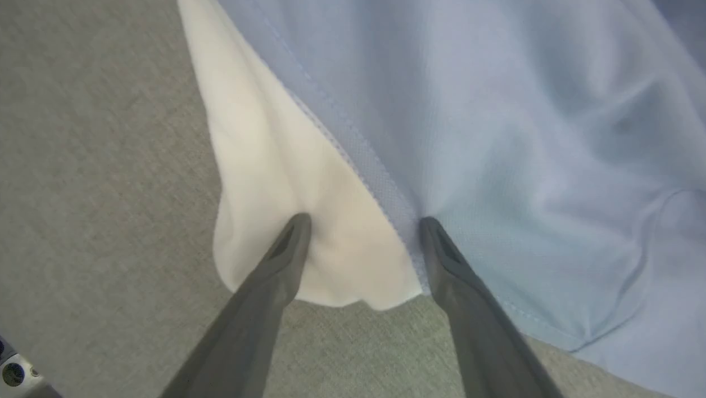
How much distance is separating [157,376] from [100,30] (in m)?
0.112

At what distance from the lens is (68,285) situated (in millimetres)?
87

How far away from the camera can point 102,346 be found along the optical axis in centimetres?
8.9

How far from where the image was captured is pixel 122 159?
83 millimetres

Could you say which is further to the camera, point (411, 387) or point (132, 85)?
point (411, 387)

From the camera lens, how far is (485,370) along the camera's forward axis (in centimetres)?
6.1

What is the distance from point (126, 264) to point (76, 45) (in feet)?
0.223

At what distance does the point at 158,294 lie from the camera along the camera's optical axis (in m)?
0.089

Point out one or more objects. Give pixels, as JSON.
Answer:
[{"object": "blue hem", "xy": [499, 164]}]

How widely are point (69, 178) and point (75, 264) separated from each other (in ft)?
0.091

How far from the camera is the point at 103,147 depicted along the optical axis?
0.081 meters

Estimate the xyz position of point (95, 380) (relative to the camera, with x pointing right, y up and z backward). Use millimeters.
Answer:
(-86, -61, -89)

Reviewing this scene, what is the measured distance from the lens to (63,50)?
0.078 meters

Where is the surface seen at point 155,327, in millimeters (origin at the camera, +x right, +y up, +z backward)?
(-65, -43, -91)

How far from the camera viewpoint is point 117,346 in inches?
3.54

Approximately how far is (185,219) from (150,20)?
0.203 feet
